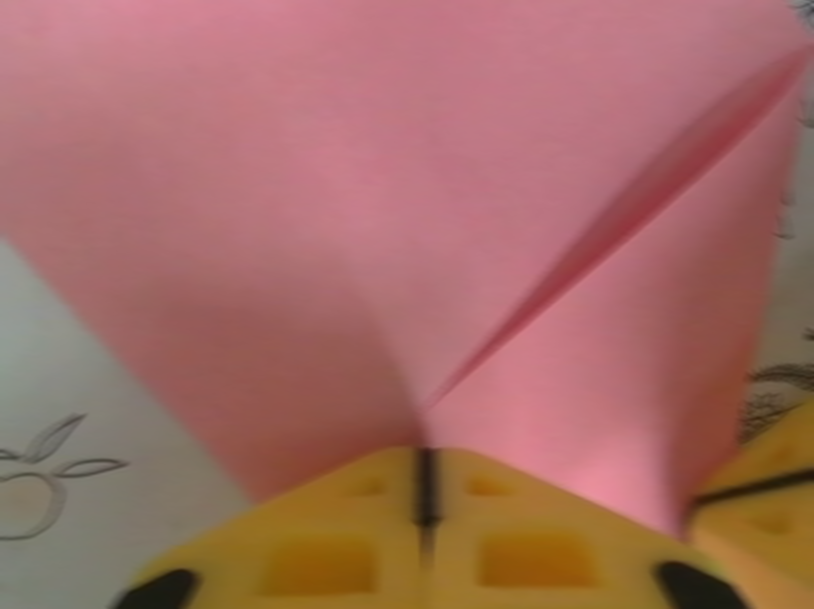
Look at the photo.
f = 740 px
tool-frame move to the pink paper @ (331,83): Left by 0 in, then up by 2 in, then forward by 1 in
